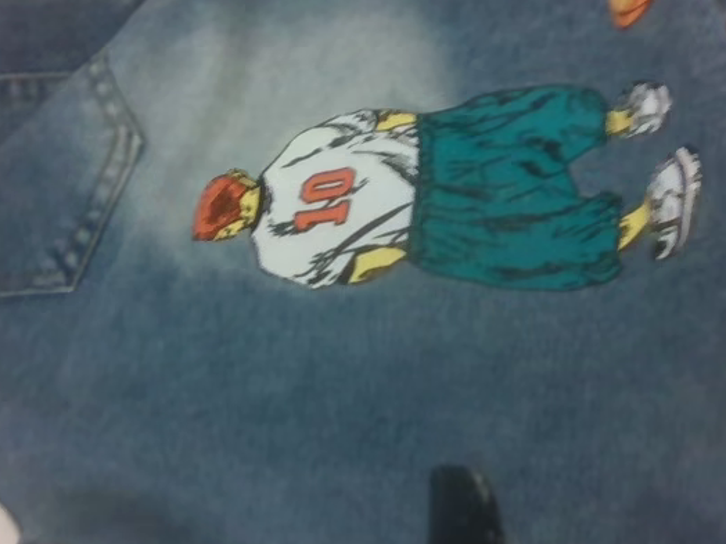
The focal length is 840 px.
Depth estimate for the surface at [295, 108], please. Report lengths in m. 0.181 m
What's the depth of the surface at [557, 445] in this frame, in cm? 14.4 cm
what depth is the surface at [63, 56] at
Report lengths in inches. 7.9 in
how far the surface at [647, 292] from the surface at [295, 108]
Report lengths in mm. 81 mm
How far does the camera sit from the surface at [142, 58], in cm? 19.0 cm
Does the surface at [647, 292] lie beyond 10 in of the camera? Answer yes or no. No
